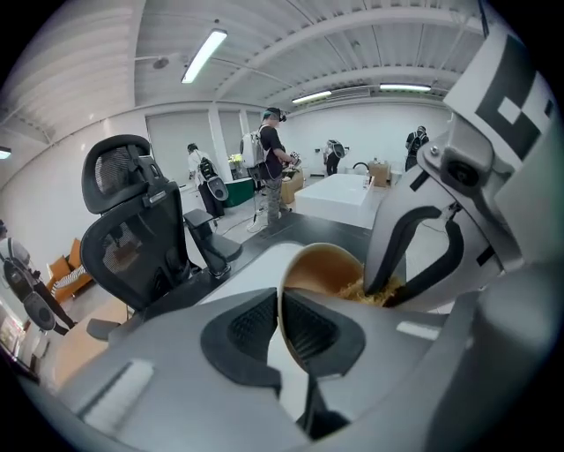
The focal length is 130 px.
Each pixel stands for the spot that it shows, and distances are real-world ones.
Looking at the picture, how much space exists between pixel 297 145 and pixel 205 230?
523.5 centimetres

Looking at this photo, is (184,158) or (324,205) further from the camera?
(184,158)

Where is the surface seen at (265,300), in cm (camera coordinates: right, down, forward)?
(-0.9, 5.4, 8.5)

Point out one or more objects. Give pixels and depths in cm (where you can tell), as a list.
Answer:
- black mesh office chair (132, 229)
- bowl (322, 266): 14.2 cm

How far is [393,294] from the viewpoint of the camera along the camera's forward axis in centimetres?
7.9

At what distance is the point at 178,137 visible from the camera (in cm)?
234.6

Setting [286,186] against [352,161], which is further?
[352,161]

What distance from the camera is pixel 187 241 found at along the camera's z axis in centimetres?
201.8

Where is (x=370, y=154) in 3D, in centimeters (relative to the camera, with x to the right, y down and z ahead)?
(276.9, -208.3, 327.9)

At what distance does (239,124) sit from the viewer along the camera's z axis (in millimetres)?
3290

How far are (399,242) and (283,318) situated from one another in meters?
0.11

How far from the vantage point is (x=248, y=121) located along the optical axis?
3372 millimetres

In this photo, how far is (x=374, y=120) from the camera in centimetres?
276.7

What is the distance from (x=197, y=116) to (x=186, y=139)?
2.284 ft

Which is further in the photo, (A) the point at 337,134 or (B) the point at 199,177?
(A) the point at 337,134

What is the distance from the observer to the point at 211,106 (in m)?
2.53

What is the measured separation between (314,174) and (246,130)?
9.122ft

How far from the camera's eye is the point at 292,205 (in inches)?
108.67
